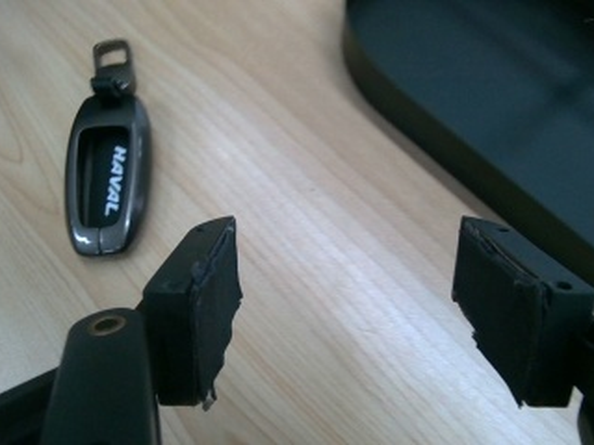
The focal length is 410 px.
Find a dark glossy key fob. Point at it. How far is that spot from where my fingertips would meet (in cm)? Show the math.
Where the fingertips would meet: at (345, 245), depth ≈ 11.2 cm
Dark glossy key fob: at (106, 169), depth ≈ 19.7 cm
Forward = object depth − fingertip depth = 19.7 − 11.2 = 8.5 cm
Right of the fingertips ≈ -11.0 cm
Down from the fingertips ≈ -3.2 cm
Straight-line distance = √(forward² + right² + down²) = √(8.5² + (-11.0)² + (-3.2)²) = 14.3 cm
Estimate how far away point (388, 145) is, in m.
0.224
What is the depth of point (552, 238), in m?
0.190
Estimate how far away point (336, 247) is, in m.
0.202
